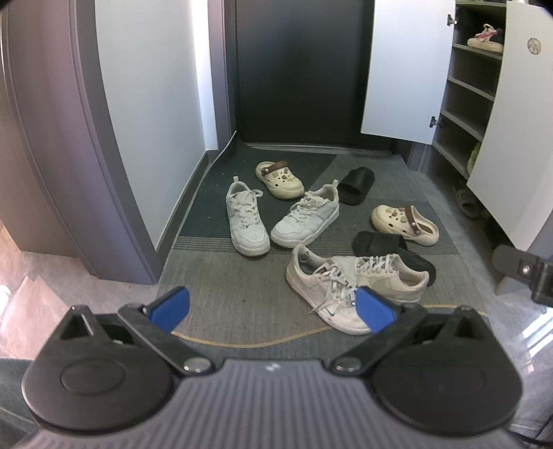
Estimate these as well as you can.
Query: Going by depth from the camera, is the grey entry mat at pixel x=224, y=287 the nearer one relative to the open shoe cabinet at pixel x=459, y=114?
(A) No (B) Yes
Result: B
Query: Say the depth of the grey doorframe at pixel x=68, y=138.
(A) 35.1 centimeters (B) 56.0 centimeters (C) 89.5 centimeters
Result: A
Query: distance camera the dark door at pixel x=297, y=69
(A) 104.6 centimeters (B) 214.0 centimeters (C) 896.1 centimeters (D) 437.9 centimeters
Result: A
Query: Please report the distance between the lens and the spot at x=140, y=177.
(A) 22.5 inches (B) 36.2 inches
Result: A
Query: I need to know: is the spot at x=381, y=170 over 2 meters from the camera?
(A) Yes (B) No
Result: B
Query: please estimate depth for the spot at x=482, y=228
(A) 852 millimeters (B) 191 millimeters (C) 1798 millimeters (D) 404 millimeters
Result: A
